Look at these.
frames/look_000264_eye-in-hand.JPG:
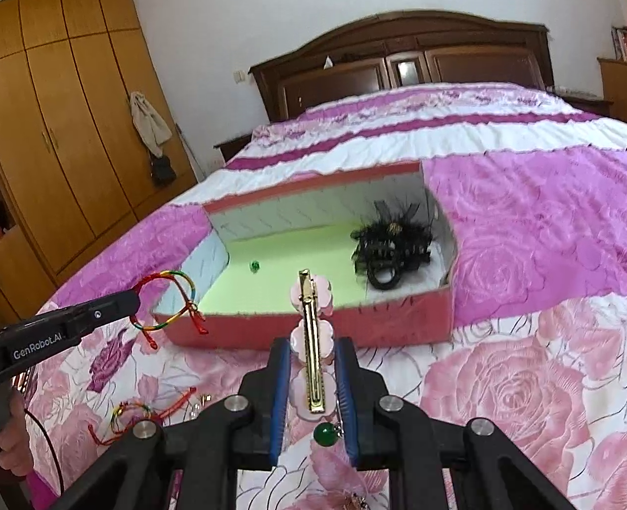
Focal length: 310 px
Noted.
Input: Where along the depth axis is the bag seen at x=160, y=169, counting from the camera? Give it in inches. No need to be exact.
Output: Around 82 in
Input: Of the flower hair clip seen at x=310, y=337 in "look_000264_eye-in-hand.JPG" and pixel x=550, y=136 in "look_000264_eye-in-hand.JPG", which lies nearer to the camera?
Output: The flower hair clip seen at x=310, y=337 in "look_000264_eye-in-hand.JPG"
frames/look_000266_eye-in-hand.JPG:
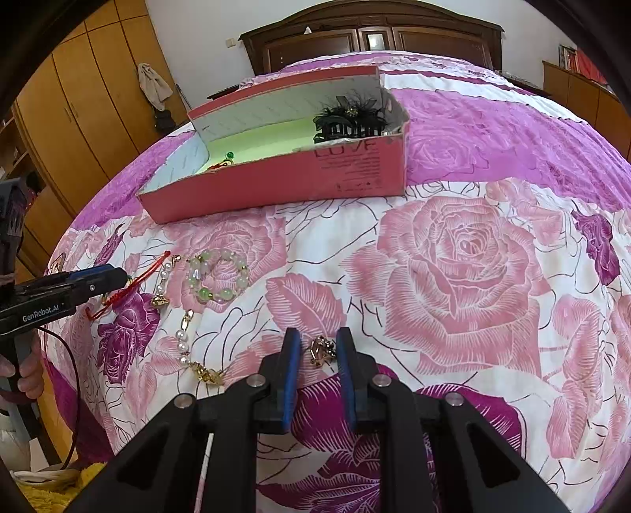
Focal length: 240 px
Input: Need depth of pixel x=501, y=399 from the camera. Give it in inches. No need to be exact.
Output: Around 3 in
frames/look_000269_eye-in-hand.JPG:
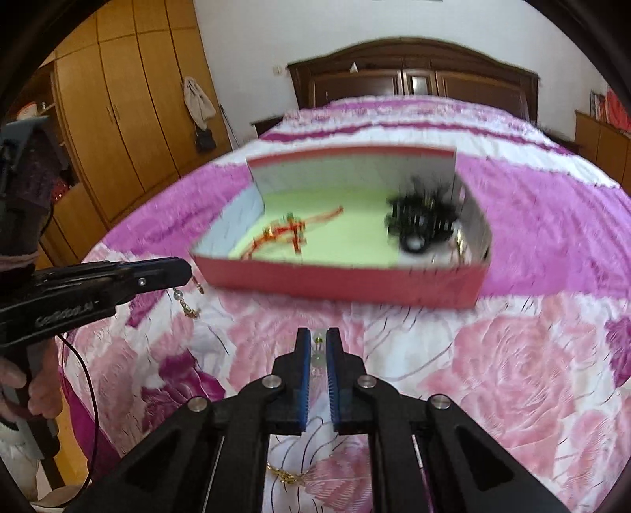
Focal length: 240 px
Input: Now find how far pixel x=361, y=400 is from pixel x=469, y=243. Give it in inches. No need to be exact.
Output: Around 8 in
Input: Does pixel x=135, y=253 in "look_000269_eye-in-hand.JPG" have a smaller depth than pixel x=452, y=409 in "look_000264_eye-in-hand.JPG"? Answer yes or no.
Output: No
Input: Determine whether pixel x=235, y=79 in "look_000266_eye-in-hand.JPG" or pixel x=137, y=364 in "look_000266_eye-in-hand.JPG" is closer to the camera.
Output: Pixel x=137, y=364 in "look_000266_eye-in-hand.JPG"
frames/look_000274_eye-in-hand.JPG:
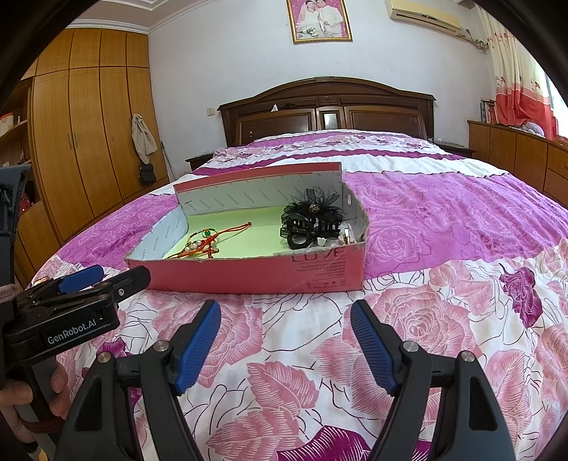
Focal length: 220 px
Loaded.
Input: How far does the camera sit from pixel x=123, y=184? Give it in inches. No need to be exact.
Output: Around 64 in
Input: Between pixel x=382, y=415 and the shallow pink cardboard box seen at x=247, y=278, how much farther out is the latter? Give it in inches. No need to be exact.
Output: Around 4 in
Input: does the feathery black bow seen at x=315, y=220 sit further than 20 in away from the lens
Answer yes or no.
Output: No
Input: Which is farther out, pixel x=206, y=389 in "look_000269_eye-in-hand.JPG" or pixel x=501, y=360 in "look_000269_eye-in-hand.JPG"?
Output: Pixel x=206, y=389 in "look_000269_eye-in-hand.JPG"
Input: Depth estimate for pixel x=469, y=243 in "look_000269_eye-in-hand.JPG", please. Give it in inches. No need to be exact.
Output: Around 8 in
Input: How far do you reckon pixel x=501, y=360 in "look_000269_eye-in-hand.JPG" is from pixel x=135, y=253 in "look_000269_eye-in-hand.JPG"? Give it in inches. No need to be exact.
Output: Around 21 in
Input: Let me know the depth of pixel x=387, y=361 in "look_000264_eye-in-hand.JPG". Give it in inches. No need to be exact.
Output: Around 8 in
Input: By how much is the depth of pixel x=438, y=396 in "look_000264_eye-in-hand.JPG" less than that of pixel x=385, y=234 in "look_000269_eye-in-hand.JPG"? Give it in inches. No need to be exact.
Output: 4 in
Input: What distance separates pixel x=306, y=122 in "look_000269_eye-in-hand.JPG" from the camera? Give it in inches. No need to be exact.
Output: Around 44 in
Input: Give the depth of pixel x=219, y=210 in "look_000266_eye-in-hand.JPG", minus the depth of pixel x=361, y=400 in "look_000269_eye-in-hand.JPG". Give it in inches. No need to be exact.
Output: 5 in
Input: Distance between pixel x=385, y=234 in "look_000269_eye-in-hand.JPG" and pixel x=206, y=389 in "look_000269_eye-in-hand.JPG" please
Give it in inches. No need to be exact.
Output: Around 9 in
